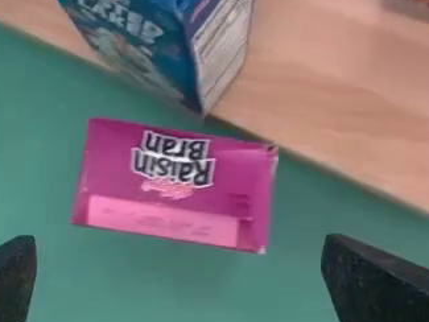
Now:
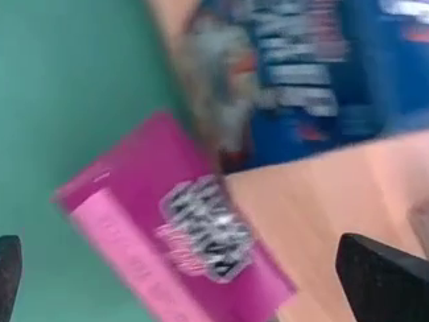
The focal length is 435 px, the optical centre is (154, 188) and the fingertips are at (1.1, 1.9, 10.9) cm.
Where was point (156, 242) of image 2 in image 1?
[147, 196]
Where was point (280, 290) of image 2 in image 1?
[254, 156]
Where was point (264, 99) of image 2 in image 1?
[145, 51]
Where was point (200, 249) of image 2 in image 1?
[177, 177]
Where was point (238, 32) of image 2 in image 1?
[103, 27]
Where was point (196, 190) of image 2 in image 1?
[144, 148]
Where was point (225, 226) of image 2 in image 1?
[180, 152]
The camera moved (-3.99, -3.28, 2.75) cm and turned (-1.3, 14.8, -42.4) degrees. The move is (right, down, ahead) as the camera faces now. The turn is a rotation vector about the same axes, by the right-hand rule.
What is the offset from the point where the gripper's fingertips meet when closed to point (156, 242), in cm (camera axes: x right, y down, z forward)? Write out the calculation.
Same point in image 1: (147, 196)
Lens distortion: small
Corrected for the turn = (147, 196) rotated by (1.3, -14.8, 42.4) degrees = (42, 139)
Parallax in x = 42 - 156 = -114 px
Pixels from centre = 42 - 154 = -112 px
Depth = (focal length * move right - pixels from centre * move ahead) / parallax = (435 * (-3.99) - (-112) * 2.75) / (-114) = (-1735.65 - (-308)) / (-114) = -1427.65 / (-114) = 12.5 cm
Right of the camera = (x - centre x) * depth / focal length = (156 - 154) * 12.5 / 435 = 0.1 cm
Down from the camera = (y - centre y) * depth / focal length = (242 - 188) * 12.5 / 435 = 1.6 cm
Offset = (right, down, depth) - fingertips = (0.1, 1.6, 12.5) - (1.1, 1.9, 10.9) = (-1.0, -0.3, 1.6) cm
Would the fingertips close on that exact spot? no
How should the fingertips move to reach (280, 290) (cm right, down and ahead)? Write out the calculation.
Same point in image 1: (254, 156)
Lens distortion: small
Corrected for the turn = (254, 156) rotated by (1.3, -14.8, 42.4) degrees = (149, 182)
Parallax in x = 149 - 280 = -131 px
Pixels from centre = 149 - 154 = -5 px
Depth = (focal length * move right - pixels from centre * move ahead) / parallax = (435 * (-3.99) - (-5) * 2.75) / (-131) = (-1735.65 - (-13.75)) / (-131) = -1721.9 / (-131) = 13.1 cm
Right of the camera = (x - centre x) * depth / focal length = (280 - 154) * 13.1 / 435 = 3.8 cm
Down from the camera = (y - centre y) * depth / focal length = (290 - 188) * 13.1 / 435 = 3.1 cm
Offset = (right, down, depth) - fingertips = (3.8, 3.1, 13.1) - (1.1, 1.9, 10.9) = (2.7, 1.2, 2.2) cm
Would the fingertips close on that exact spot? no
